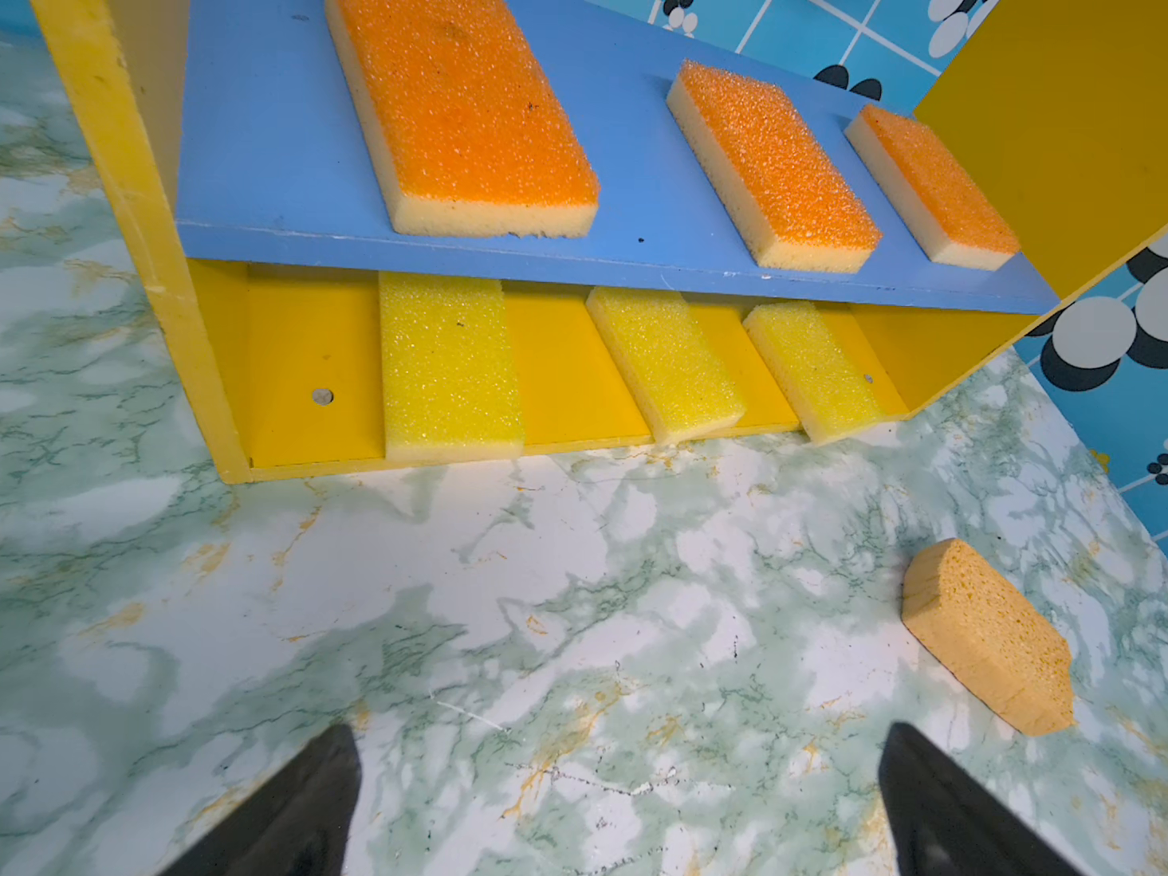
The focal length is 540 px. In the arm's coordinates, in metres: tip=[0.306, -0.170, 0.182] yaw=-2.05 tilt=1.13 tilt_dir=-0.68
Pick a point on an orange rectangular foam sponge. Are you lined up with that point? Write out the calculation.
Orange rectangular foam sponge: at (480, 161)
Spot straight below the gripper: (451, 812)
Gap right in the picture ~ -0.045 m (as if seen from straight overhead; perspective puts the point's pixel right of the landing spot)
Gap up in the picture ~ 0.162 m
Picture right, in the arm's axes = (cos(yaw), sin(yaw)) = (cos(-2.05), sin(-2.05)) = (-0.461, -0.887)
Picture up, in the arm's axes = (-sin(yaw), cos(yaw)) = (0.887, -0.461)
Move = gap right * picture right + gap up * picture up = -0.045 * (-0.461, -0.887) + 0.162 * (0.887, -0.461) = (0.164, -0.035) m
Goal = tip + move = (0.306, -0.170) + (0.164, -0.035) = (0.470, -0.205) m
Distance to move = sqrt(0.164**2 + (-0.035)**2) = 0.168 m
Lined up (within 0.02 m)? 0.168 >= 0.02, so no
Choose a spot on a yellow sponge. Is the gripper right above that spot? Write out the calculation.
Yellow sponge: at (448, 356)
Spot straight below the gripper: (451, 812)
Gap right in the picture ~ -0.040 m
Gap up in the picture ~ 0.194 m
Picture right, in the arm's axes = (cos(yaw), sin(yaw)) = (cos(-2.05), sin(-2.05)) = (-0.461, -0.887)
Picture up, in the arm's axes = (-sin(yaw), cos(yaw)) = (0.887, -0.461)
Move = gap right * picture right + gap up * picture up = -0.040 * (-0.461, -0.887) + 0.194 * (0.887, -0.461) = (0.191, -0.054) m
Goal = tip + move = (0.306, -0.170) + (0.191, -0.054) = (0.497, -0.224) m
Distance to move = sqrt(0.191**2 + (-0.054)**2) = 0.198 m
Lined up (within 0.02 m)? 0.198 >= 0.02, so no
